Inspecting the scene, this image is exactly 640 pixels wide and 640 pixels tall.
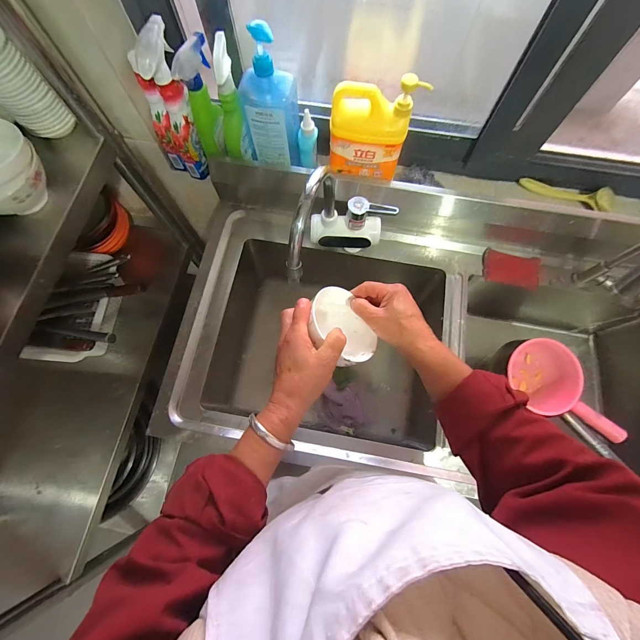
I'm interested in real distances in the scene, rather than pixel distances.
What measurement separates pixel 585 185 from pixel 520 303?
34.1 centimetres

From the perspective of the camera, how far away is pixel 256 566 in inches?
9.00

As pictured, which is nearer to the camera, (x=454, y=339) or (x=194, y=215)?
(x=454, y=339)

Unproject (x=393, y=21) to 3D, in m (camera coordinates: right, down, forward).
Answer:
(0.142, -0.572, 0.595)

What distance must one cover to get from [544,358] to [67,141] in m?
1.144

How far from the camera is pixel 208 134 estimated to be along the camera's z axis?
65.2 cm

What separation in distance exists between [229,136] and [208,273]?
298mm

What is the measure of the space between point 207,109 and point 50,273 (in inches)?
16.81

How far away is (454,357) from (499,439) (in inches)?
3.87

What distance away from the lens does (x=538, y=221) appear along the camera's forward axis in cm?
67.3

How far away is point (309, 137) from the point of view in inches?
26.07

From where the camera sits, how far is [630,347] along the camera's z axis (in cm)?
80.1

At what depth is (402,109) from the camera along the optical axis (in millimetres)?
547

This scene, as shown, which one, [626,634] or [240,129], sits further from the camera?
[240,129]

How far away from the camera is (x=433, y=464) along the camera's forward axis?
2.025ft

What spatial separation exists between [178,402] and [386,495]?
51.5 centimetres

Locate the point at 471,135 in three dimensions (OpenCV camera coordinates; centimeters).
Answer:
(32.4, -39.7, 66.6)

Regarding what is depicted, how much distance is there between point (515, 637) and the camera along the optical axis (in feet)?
0.533

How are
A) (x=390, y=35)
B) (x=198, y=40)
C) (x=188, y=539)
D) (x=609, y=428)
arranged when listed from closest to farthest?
(x=188, y=539) → (x=198, y=40) → (x=390, y=35) → (x=609, y=428)

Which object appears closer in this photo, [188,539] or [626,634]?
[626,634]

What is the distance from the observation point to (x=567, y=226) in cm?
67.0

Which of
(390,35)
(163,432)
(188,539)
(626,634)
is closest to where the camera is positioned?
(626,634)

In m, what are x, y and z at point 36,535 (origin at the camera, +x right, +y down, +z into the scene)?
(-0.708, 0.540, 0.776)
